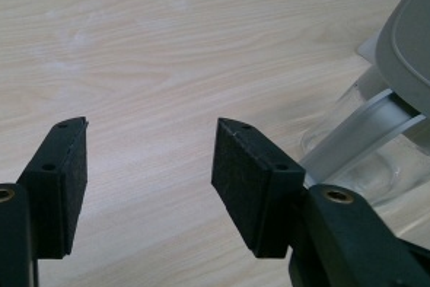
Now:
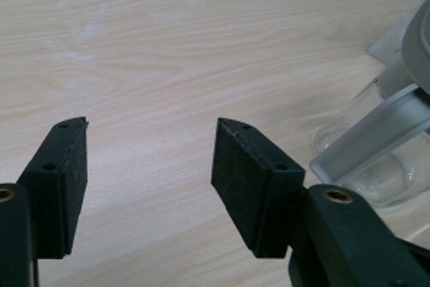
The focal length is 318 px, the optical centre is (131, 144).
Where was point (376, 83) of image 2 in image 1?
[356, 87]
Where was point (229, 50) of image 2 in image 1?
[217, 55]
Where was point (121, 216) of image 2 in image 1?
[110, 224]
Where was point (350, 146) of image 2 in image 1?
[331, 150]
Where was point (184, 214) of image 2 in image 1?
[172, 221]
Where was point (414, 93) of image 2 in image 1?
[389, 98]
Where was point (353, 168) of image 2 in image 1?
[335, 171]
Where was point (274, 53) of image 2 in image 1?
[261, 57]
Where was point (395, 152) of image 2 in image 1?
[381, 153]
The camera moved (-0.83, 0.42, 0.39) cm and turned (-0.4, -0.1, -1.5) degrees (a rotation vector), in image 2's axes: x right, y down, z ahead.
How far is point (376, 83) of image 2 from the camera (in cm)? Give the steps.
In image 1: (356, 87)
Lens distortion: small
Corrected for the turn = (356, 87) rotated by (0.4, 0.1, 1.5) degrees = (359, 91)
Disparity in x = 359 - 376 = -17 px
Pixels from centre = 359 - 131 = 228 px
Depth = (focal length × move right - pixels from centre × move ahead) / disparity = (318 × (-0.83) - 228 × 0.39) / (-17) = (-263.94 - 88.92) / (-17) = -352.86 / (-17) = 20.8 cm
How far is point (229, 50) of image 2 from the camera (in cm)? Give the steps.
In image 1: (217, 55)
Lens distortion: small
Corrected for the turn = (217, 55) rotated by (0.4, 0.1, 1.5) degrees = (220, 55)
Disparity in x = 220 - 229 = -9 px, too small to triangulate
Depth ≈ 31.2 cm
